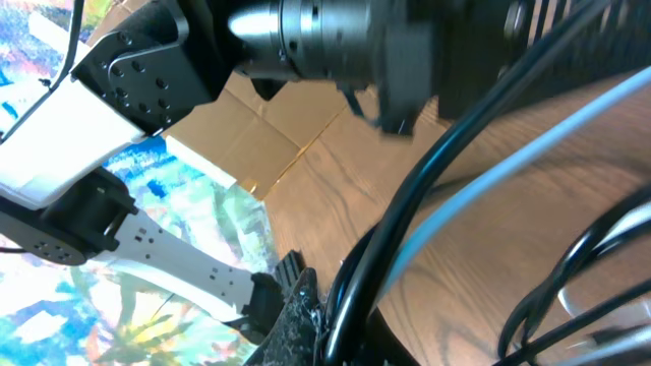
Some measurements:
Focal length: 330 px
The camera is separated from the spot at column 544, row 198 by 0.410 meters.
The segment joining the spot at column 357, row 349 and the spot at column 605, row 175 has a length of 0.452 meters.
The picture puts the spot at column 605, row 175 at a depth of 0.375 meters.
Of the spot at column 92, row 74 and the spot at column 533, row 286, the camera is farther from the spot at column 533, row 286.
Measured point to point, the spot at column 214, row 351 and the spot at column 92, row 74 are 1.372 meters apart.
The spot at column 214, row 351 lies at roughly 1.300 meters from the camera.
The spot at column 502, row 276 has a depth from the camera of 0.395 meters.
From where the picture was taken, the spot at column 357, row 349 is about 0.057 meters away.
